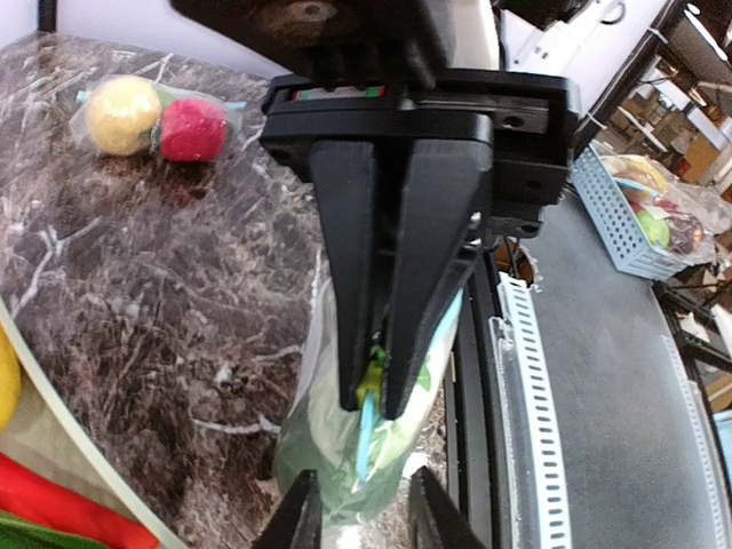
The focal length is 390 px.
(1) From the fingertips, how would one move along the gripper's axes to arrive at the yellow fruit at (122, 109)? Use mm.
Solution: Left 209 millimetres, up 107 millimetres and forward 254 millimetres.
